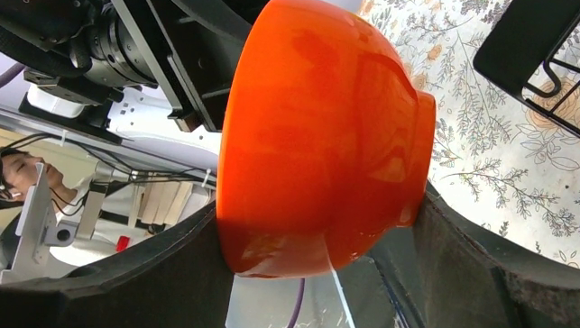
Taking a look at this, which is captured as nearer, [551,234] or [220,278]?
[220,278]

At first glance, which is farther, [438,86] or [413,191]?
[438,86]

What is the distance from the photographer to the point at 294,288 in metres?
0.55

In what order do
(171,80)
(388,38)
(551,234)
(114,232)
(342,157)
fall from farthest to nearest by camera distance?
1. (114,232)
2. (388,38)
3. (551,234)
4. (171,80)
5. (342,157)

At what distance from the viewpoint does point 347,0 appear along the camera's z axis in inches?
27.62

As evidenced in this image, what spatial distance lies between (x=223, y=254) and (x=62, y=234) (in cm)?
84.6

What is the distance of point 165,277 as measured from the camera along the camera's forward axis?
83mm

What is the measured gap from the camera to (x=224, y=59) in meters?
0.20

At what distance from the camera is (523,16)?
230 mm

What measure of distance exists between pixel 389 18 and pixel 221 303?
51.4 cm

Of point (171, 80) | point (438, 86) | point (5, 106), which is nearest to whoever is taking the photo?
point (171, 80)

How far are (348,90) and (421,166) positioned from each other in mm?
35

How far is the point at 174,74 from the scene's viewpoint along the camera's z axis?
0.694ft

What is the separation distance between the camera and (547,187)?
0.25 meters

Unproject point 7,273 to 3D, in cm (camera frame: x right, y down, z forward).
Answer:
(-42.1, 16.4, 63.0)

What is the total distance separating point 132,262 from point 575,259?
244 millimetres

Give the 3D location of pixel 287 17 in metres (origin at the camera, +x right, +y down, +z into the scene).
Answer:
(-0.001, -0.044, 0.116)

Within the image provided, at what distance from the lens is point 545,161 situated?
0.25m

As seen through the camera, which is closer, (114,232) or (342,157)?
(342,157)

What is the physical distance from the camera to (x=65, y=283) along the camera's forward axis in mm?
66

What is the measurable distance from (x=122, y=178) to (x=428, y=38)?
65.3 centimetres

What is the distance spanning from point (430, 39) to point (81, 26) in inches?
13.57

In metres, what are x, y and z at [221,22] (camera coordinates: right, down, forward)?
(-0.031, -0.065, 0.180)
